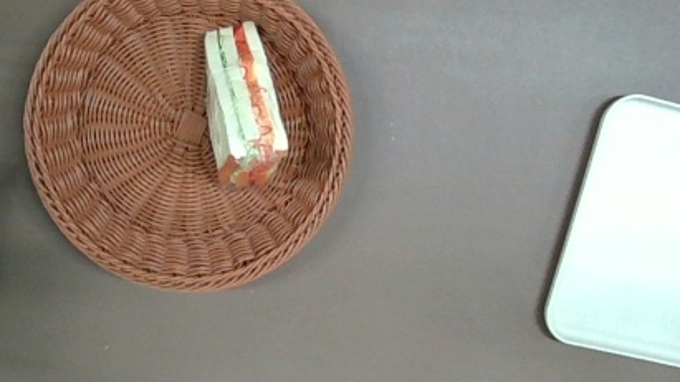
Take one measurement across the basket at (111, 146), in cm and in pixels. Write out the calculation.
Real size ≈ 29.2 cm
Edge pixels: (23, 128), (351, 128)
Apparent size = 351 − 23 = 328 px
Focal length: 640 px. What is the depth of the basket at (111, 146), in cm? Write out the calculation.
Distance from the camera = focal length × real size / apparent size = 640 × 29.2 / 328 = 57.0 cm
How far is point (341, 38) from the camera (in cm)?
62.2
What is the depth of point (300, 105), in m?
0.613
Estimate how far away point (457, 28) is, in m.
0.627
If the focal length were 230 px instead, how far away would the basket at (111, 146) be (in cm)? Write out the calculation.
Distance from the camera = focal length × real size / apparent size = 230 × 29.2 / 328 = 20.5 cm
